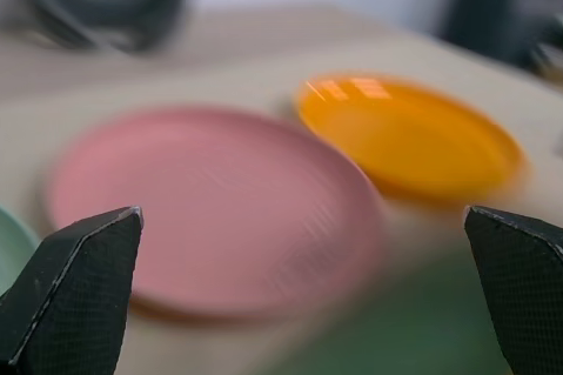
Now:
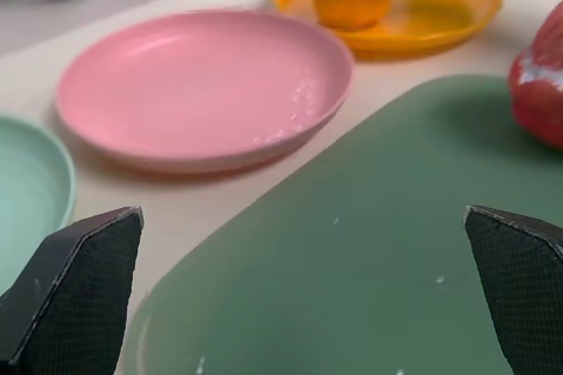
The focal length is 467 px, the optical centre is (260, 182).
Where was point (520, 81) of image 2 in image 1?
hidden
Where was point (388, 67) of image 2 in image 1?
[405, 214]
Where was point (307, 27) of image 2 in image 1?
[330, 154]
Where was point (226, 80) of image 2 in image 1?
[236, 195]
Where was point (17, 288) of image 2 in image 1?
on the gripper
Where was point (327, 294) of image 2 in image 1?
out of view
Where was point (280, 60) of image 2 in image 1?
[295, 183]
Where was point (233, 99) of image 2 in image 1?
[241, 222]
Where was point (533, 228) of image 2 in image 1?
on the gripper
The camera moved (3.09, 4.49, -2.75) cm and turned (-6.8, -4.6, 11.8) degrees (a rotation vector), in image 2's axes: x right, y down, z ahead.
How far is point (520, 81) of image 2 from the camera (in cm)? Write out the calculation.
Match in image 1: hidden, so can't triangulate
Depth by eye ~ 23.8 cm
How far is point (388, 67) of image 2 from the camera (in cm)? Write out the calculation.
Match in image 1: (405, 214)
Lens distortion: small
With the camera's turn undone = (405, 214) rotated by (6.8, 4.6, -11.8) degrees = (445, 124)
Disparity in x = 445 - 388 = 57 px
Pixels from centre = 445 - 260 = 185 px
Depth = (focal length * move right - pixels from centre * move ahead) / disparity = (467 * 3.09 - 185 * (-2.75)) / 57 = (1443.03 - (-508.75)) / 57 = 1951.78 / 57 = 34.2 cm
